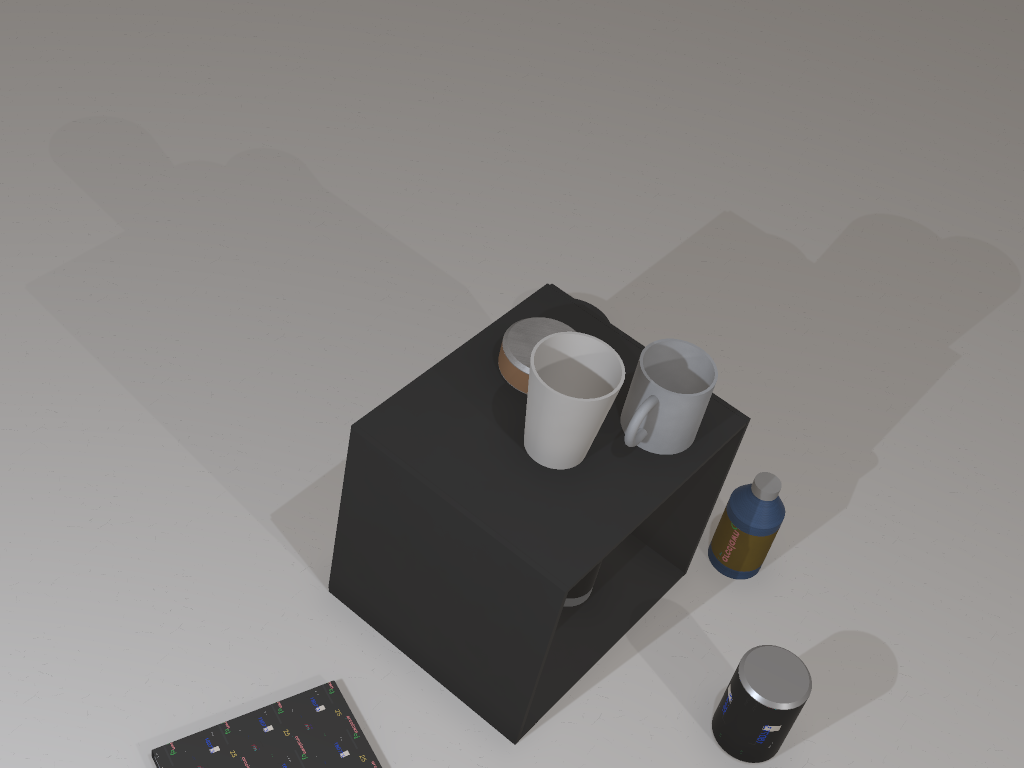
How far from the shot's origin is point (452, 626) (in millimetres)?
1494

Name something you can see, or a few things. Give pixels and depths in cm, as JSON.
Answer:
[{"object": "can", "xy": [761, 703], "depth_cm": 148.5}, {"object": "mug", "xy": [664, 410], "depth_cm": 143.7}]

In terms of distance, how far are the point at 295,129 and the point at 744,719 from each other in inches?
42.16

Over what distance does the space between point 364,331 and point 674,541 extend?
0.476 m

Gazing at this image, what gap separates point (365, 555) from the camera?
60.36 inches

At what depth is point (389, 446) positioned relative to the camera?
1428mm

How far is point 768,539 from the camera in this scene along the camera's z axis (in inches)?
66.05

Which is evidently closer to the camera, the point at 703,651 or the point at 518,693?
the point at 518,693

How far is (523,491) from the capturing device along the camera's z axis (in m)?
1.418

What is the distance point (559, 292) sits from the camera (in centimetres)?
161.4

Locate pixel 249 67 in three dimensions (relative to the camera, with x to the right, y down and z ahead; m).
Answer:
(-0.379, -0.457, 2.225)

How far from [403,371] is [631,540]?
35.1 centimetres

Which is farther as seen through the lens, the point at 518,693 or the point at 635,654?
the point at 635,654

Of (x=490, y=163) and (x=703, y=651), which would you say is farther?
(x=490, y=163)

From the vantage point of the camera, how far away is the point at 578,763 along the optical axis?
1527mm

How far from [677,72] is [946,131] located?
1.423 feet

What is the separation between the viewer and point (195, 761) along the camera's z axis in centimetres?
144.4

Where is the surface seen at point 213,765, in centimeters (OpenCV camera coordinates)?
(-28.0, 35.8, 144.4)
